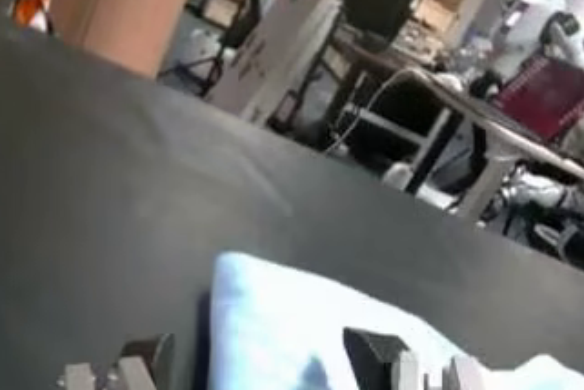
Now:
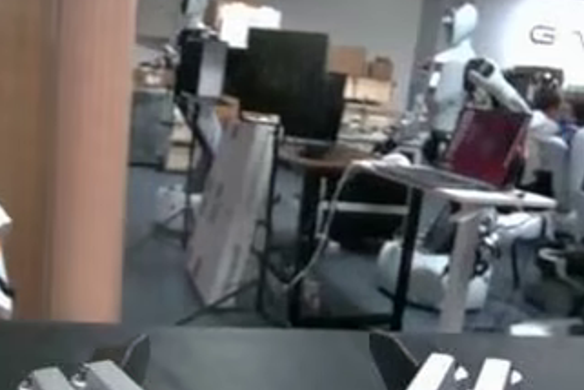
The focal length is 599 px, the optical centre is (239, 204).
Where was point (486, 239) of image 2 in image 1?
[504, 190]
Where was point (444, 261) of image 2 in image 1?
[450, 199]
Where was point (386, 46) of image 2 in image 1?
out of view
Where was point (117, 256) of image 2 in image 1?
[153, 65]
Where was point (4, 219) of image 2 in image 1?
out of view
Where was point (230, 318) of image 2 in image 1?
hidden
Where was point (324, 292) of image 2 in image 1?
hidden
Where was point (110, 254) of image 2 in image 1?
[146, 60]
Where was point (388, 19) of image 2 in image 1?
out of view
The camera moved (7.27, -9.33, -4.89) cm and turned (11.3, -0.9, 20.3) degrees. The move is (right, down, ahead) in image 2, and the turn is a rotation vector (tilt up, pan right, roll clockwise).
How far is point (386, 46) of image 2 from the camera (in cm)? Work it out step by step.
Same point in image 1: out of view, so can't triangulate
Depth ~ 689.5 cm
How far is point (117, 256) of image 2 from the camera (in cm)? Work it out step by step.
Same point in image 1: (153, 65)
Lens distortion: small
With the camera's turn undone = (153, 65) rotated by (-11.3, 0.9, -20.3) degrees = (143, 219)
Shift in y = 219 - 256 = -37 px
Pixels from centre = 219 - 204 = 15 px
Depth = (focal length * move down - pixels from centre * move ahead) / shift = (599 * (-9.33) - 15 * (-4.89)) / (-37) = (-5588.67 - (-73.35)) / (-37) = -5515.32 / (-37) = 149.1 cm
